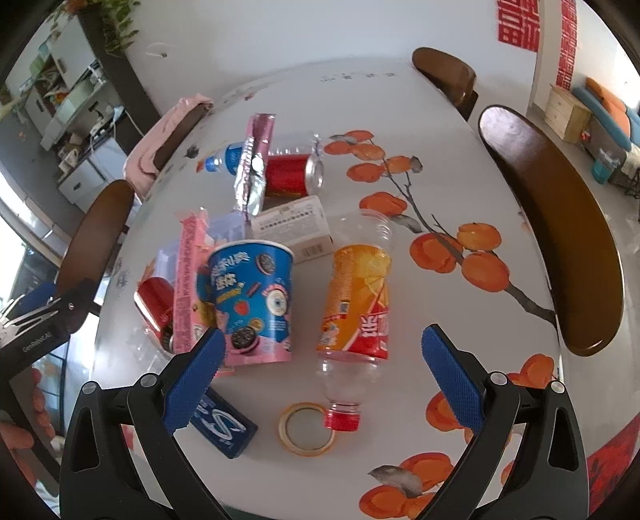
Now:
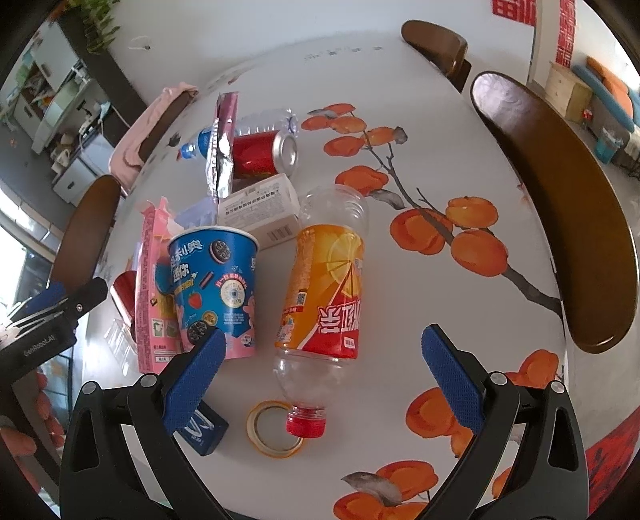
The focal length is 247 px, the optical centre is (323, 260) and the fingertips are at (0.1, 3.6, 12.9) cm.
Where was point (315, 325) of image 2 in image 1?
[356, 330]
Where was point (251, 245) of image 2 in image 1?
[289, 260]
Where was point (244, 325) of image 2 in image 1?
[285, 331]
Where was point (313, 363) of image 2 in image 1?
[350, 365]
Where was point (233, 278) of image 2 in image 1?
[277, 289]
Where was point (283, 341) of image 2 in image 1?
[327, 345]
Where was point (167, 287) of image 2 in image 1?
[205, 294]
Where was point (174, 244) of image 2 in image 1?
[216, 254]
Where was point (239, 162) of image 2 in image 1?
[270, 180]
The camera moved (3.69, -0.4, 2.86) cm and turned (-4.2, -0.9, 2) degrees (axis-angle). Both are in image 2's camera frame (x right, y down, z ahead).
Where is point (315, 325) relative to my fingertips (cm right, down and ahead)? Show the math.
In image 1: (356, 330)
Lens distortion: small
Without the rotation = (356, 330) rotated by (4.2, 0.9, -2) degrees = (361, 310)
Disparity in x = 361 − 315 = 46 px
Pixels from centre = 361 − 323 = 38 px
Depth = (focal length × move right − pixels from centre × move ahead) / disparity = (247 × 3.69 − 38 × 2.86) / 46 = (911.43 − 108.68) / 46 = 802.75 / 46 = 17.5 cm
Right of the camera = (x − centre x) × depth / focal length = (315 − 323) × 17.5 / 247 = -0.6 cm
Down from the camera = (y − centre y) × depth / focal length = (325 − 260) × 17.5 / 247 = 4.6 cm
Offset = (right, down, depth) − fingertips = (-0.6, 4.6, 17.5) − (0.1, 3.6, 12.9) = (-0.7, 1.0, 4.6) cm
Between the fingers? no
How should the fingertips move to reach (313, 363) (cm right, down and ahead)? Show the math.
In image 1: (350, 365)
Lens distortion: too large to triangulate
Depth ≈ 15.8 cm
Right of the camera ≈ -0.7 cm
Down from the camera ≈ 7.0 cm
Offset = (right, down, depth) − fingertips = (-0.7, 7.0, 15.8) − (0.1, 3.6, 12.9) = (-0.8, 3.4, 2.9) cm
Between the fingers? no
